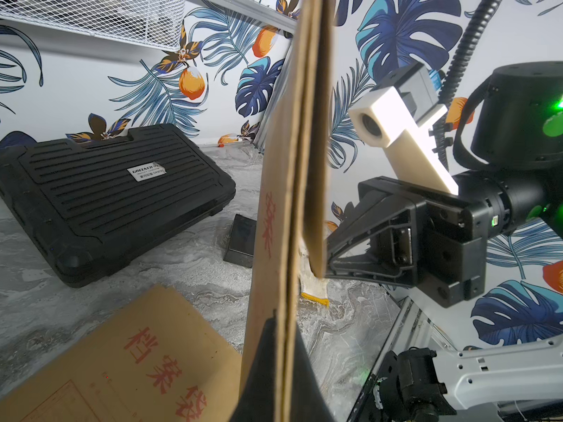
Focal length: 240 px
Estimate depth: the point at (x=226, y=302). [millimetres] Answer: From where the picture was taken, the point at (x=226, y=302) is about 475 millimeters away.
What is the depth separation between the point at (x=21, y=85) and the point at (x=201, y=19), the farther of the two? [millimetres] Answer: From the camera, the point at (x=201, y=19) is more distant than the point at (x=21, y=85) by 119 millimeters.
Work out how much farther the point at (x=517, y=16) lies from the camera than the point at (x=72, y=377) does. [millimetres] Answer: Relative to the camera, the point at (x=517, y=16) is deeper than the point at (x=72, y=377) by 104 millimeters.
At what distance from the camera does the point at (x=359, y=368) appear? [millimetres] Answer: The distance between the lens and the point at (x=359, y=368) is 508 millimeters.
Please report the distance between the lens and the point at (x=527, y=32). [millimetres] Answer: From where the picture was taken, the point at (x=527, y=32) is about 424 millimeters away.
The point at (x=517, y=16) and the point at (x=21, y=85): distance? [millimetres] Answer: The distance separating the point at (x=517, y=16) and the point at (x=21, y=85) is roughly 914 millimeters.
